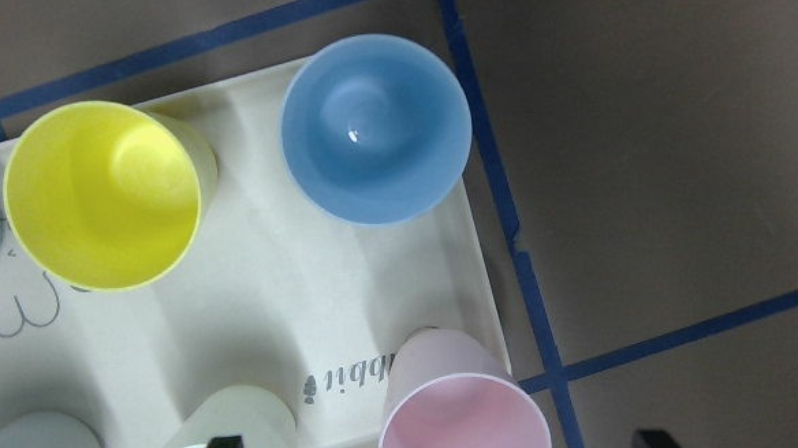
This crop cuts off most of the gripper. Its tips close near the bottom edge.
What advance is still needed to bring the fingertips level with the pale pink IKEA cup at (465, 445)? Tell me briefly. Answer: 16.8 cm.
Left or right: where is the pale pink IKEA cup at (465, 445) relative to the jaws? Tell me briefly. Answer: Right, that's it.
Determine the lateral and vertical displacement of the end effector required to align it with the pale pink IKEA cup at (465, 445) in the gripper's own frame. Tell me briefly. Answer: The gripper should go 2.9 cm right and 8.2 cm down.
